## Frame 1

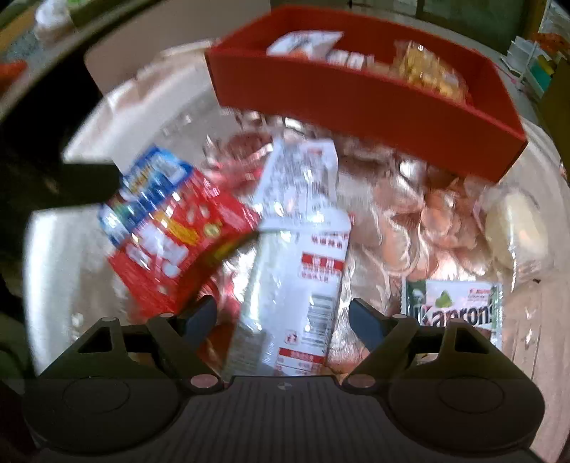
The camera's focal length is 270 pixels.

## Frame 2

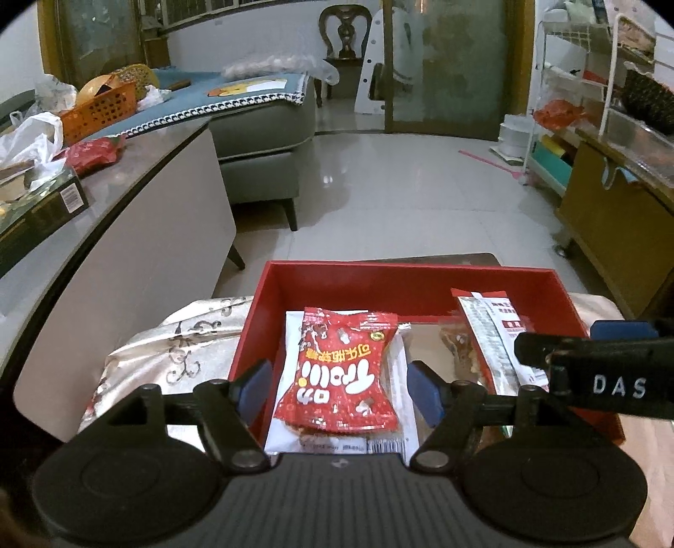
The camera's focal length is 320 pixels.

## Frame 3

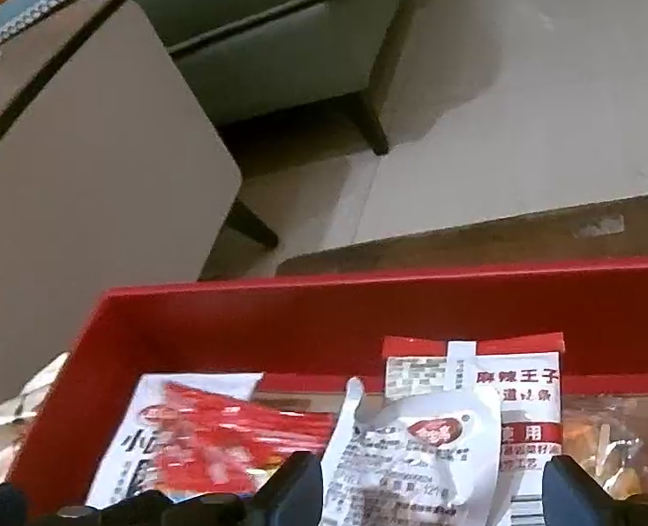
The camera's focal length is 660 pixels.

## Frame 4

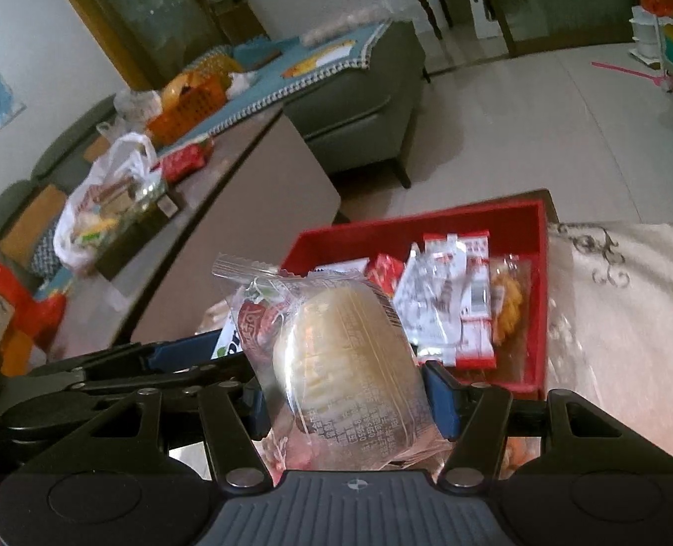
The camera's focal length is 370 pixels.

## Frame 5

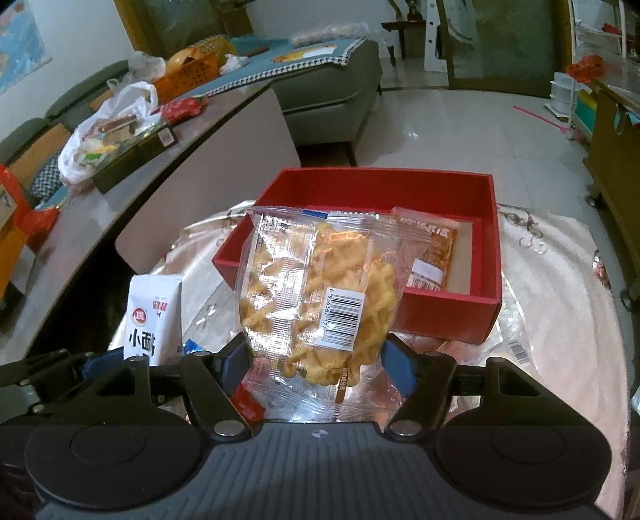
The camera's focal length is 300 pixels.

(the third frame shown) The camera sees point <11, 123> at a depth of 0.486 m.
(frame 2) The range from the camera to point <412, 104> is 1.451 m.
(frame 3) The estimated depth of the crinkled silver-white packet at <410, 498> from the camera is 0.176 m.
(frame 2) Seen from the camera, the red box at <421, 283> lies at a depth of 0.273 m.
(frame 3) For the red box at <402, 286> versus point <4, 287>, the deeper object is point <4, 287>.
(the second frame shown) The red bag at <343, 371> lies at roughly 0.210 m from the camera.
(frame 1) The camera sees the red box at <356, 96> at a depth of 0.174 m.
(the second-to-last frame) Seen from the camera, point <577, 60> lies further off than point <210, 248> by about 0.513 m.
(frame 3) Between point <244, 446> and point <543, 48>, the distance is 0.892 m.
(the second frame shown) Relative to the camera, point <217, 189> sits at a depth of 0.583 m.
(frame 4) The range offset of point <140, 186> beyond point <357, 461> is 0.615 m.
